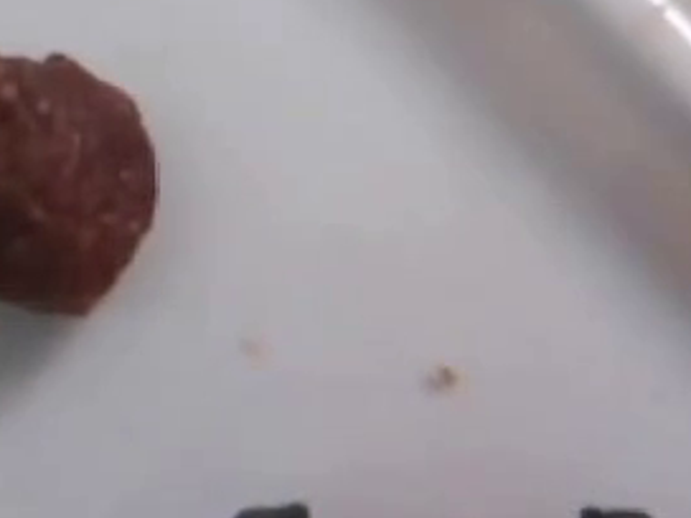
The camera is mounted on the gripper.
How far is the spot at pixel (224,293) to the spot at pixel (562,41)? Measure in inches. 1.7
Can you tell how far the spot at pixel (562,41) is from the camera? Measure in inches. 4.9
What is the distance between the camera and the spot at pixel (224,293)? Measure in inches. 5.2
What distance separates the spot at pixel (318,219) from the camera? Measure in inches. 5.2
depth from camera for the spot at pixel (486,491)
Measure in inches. 5.1
